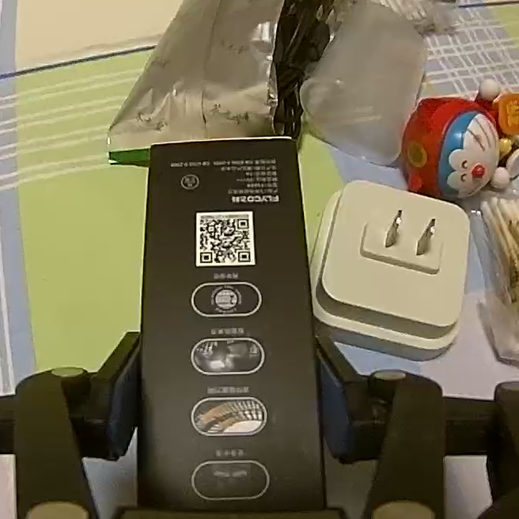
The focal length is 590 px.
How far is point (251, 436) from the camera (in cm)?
12.7
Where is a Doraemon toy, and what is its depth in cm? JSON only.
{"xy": [464, 147], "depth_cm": 23.0}
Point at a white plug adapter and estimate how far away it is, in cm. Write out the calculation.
Location: (393, 274)
Endpoints: (371, 345), (407, 192)
Span in pixels = sqrt((407 - 371)^2 + (345 - 192)^2) = 157 px
Actual span ≈ 6.2 cm
Distance = focal length * actual span / span in pixels = 590 * 6.2 / 157 = 23.3 cm
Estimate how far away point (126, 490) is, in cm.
19.0
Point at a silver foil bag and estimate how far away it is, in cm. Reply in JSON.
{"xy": [223, 52], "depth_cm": 25.0}
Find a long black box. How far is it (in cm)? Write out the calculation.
Location: (227, 305)
Endpoints: (142, 328), (312, 323)
Span in pixels = sqrt((312 - 142)^2 + (328 - 323)^2) = 170 px
Actual span ≈ 4.2 cm
Distance = focal length * actual span / span in pixels = 590 * 4.2 / 170 = 14.6 cm
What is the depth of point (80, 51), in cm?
30.9
